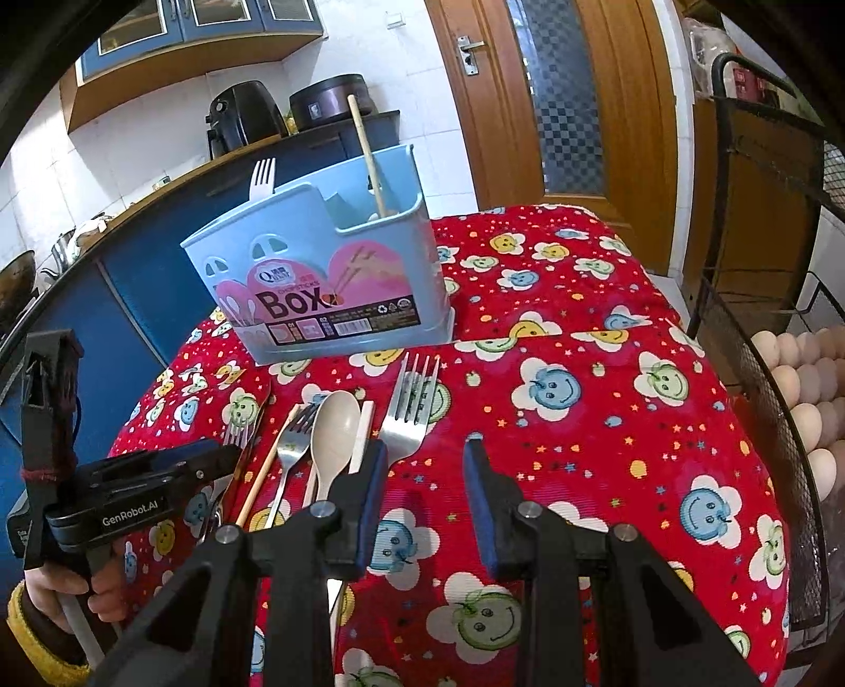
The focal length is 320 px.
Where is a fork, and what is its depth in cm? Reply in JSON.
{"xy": [403, 425], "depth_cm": 18.4}
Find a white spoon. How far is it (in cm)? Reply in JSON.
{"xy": [338, 416], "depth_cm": 19.3}
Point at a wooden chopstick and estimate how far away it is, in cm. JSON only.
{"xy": [271, 456], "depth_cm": 18.4}
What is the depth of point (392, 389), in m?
0.203
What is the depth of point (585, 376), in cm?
16.9
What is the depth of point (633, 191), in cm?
93.0
